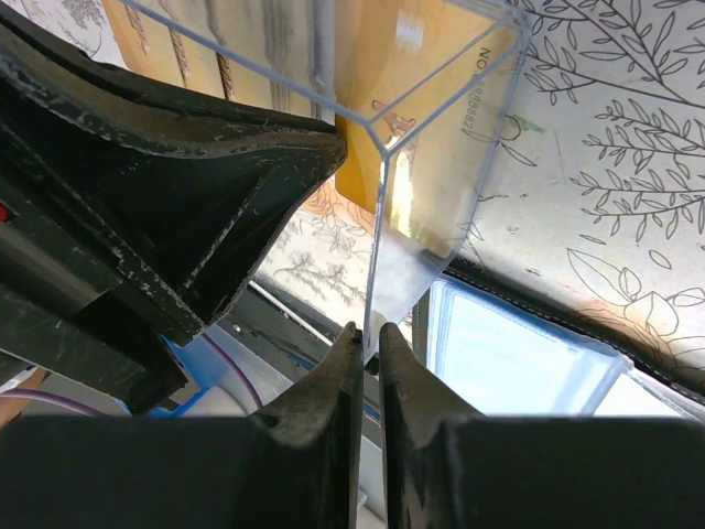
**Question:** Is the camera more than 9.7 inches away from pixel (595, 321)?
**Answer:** No

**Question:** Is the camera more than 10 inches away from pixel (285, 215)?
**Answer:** No

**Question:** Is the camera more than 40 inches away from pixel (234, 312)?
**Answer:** No

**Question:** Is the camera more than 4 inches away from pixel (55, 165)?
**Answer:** No

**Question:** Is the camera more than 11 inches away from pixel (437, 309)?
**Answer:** No

